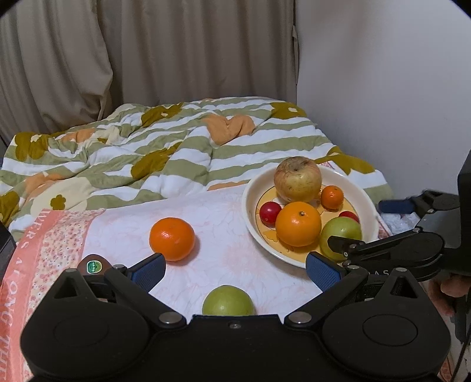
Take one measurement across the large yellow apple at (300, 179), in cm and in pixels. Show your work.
Actual size ≈ 7.1 cm
Opposite edges: (273, 178), (322, 180)
Size in the image = √((322 - 273)² + (180 - 178)²) = 49 px
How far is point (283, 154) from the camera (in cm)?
74.1
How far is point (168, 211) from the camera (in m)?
0.334
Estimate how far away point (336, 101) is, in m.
0.899
